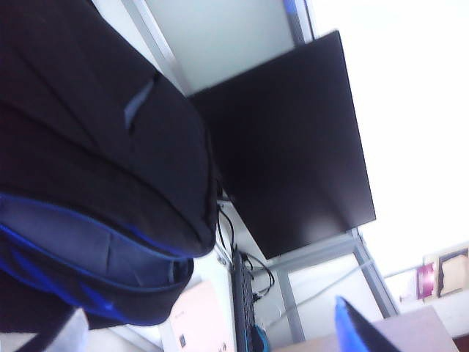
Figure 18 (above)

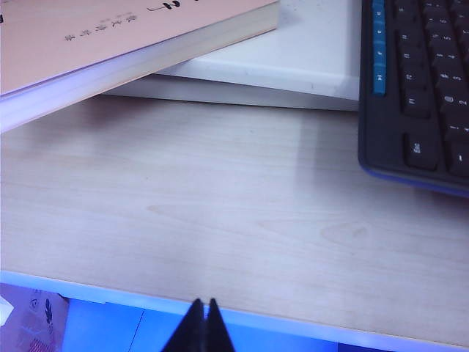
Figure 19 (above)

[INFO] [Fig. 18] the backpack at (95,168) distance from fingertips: 17.8 centimetres.
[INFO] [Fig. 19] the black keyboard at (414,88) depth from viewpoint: 17.8 centimetres.
